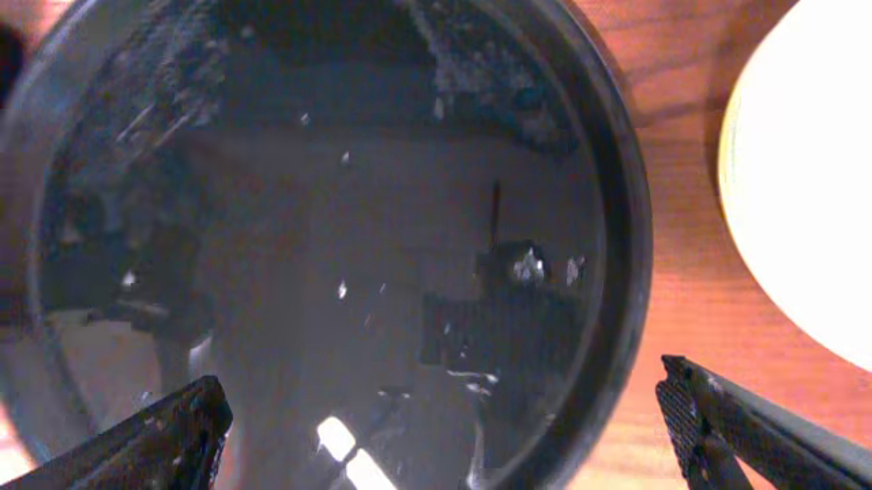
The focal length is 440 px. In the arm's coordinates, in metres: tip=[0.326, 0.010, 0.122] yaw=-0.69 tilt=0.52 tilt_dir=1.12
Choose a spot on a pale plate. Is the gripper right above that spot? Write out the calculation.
Pale plate: pixel (818, 177)
Going straight down, the gripper lands at: (467, 333)
Gap right in the picture ≈ 0.161 m
Gap up in the picture ≈ 0.073 m
Picture right, in the arm's axes = (cos(yaw), sin(yaw)) = (cos(-0.69), sin(-0.69)) = (0.771, -0.637)
Picture up, in the arm's axes = (-sin(yaw), cos(yaw)) = (0.637, 0.771)
Move = gap right · picture right + gap up · picture up = 0.161 · (0.771, -0.637) + 0.073 · (0.637, 0.771) = (0.171, -0.046) m
New position = tip + move = (0.326, 0.010) + (0.171, -0.046) = (0.497, -0.036) m
Length of the move = √(0.171² + (-0.046)²) = 0.177 m
Lined up (within 0.02 m)? 0.177 ≥ 0.02, so no
